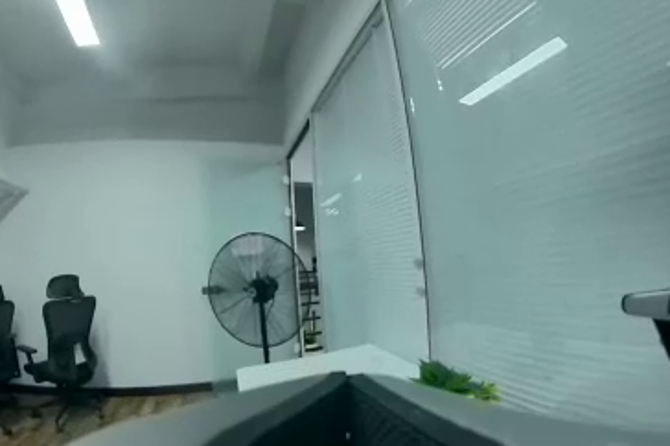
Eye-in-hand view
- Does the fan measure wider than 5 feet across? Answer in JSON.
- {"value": false}
